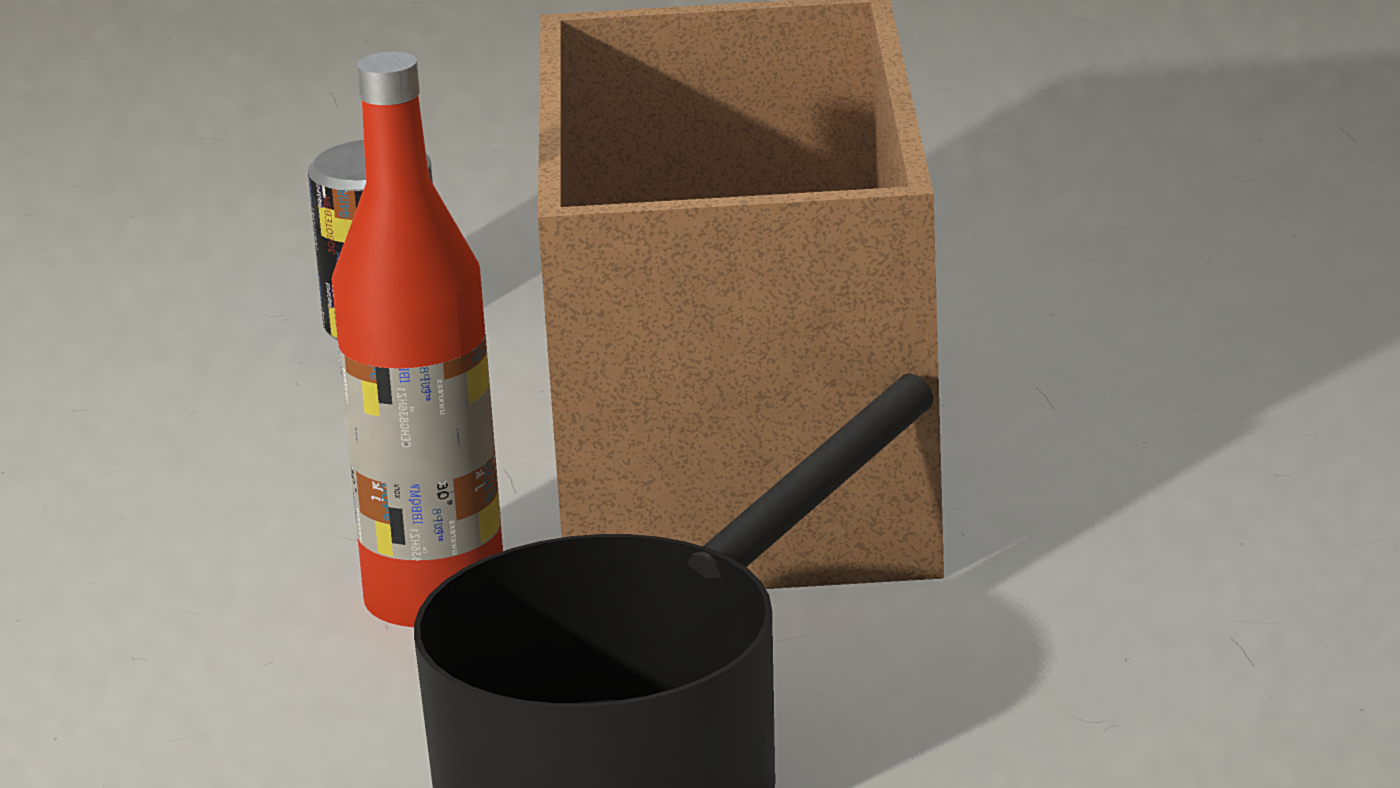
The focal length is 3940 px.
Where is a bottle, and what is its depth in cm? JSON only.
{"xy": [412, 364], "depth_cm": 199.6}
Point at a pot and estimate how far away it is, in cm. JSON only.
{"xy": [626, 644], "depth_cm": 196.1}
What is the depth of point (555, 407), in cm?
203.1
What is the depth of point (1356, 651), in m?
1.989
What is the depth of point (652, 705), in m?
1.793
